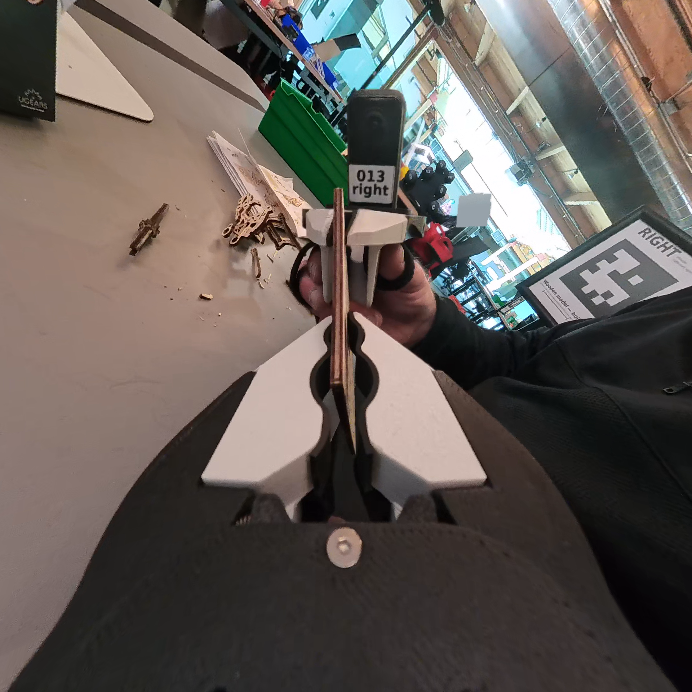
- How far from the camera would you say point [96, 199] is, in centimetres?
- 22.8 centimetres
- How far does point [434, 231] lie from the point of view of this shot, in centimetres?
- 256.6 centimetres
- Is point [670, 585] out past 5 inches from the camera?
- yes
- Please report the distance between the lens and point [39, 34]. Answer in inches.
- 7.6 inches
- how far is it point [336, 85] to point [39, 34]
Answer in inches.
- 177.9 inches
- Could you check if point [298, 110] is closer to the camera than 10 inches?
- no
